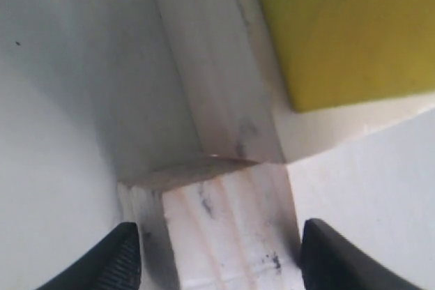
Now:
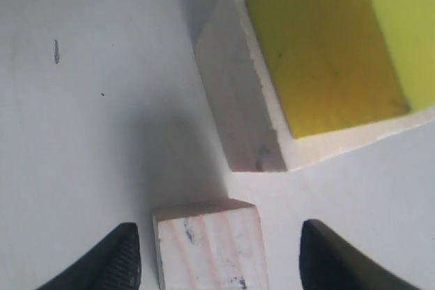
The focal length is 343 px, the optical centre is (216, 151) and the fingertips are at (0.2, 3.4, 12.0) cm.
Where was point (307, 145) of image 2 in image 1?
[312, 123]
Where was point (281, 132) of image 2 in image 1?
[277, 103]
